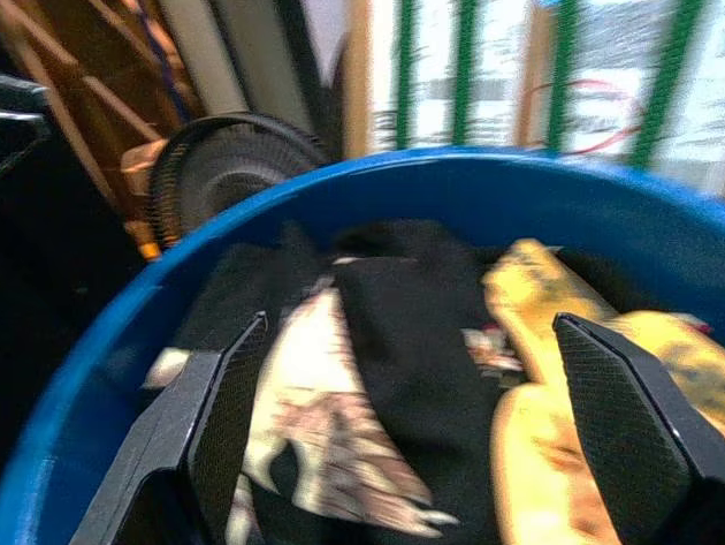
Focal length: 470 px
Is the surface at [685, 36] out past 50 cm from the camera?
nope
